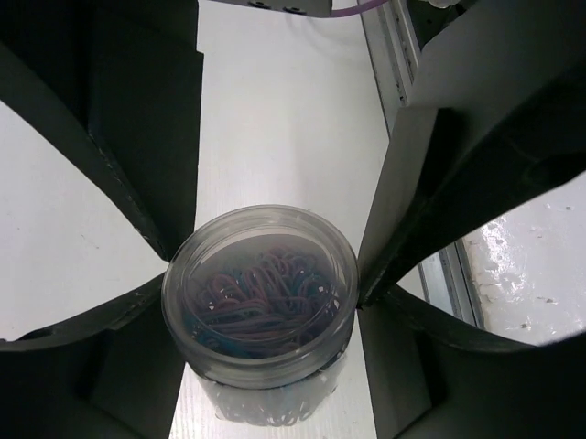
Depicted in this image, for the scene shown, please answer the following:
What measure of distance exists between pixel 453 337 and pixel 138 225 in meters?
0.08

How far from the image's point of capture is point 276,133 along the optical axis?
36.5 cm

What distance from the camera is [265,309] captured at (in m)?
0.12

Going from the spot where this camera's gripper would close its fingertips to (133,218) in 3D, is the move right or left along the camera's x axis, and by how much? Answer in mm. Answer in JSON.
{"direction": "left", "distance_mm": 34}

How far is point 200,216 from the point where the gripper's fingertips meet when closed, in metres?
0.20

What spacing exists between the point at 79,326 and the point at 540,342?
0.37 meters

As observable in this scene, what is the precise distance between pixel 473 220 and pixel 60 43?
0.07 m

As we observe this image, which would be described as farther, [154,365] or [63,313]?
[63,313]

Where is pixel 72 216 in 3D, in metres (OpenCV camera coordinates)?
(-0.200, -0.008, 0.327)

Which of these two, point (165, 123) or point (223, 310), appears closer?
point (165, 123)

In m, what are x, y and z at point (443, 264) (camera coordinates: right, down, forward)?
(0.146, 0.037, 0.336)

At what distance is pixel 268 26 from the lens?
0.41 meters

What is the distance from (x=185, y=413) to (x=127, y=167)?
27.2 cm

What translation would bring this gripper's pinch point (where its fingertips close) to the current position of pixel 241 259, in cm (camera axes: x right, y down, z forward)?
(-1.2, -0.5, -2.2)

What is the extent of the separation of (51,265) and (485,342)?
350mm

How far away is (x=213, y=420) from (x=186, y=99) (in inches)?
10.60

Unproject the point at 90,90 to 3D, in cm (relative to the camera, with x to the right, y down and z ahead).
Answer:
(-3.3, -2.2, 5.8)

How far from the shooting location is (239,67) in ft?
1.27

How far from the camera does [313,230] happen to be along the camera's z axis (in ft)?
0.43

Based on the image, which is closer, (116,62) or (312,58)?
(116,62)

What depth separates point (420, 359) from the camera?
0.07m

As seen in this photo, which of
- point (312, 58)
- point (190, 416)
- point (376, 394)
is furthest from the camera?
point (312, 58)

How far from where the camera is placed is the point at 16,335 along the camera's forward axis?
29.5cm

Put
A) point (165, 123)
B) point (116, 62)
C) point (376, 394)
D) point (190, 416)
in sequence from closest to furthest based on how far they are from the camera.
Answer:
point (116, 62), point (165, 123), point (376, 394), point (190, 416)

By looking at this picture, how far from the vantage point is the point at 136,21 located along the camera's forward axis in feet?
0.22

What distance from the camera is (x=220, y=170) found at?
349 mm

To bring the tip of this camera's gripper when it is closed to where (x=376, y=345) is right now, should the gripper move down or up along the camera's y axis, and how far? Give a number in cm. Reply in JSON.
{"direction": "down", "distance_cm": 1.9}
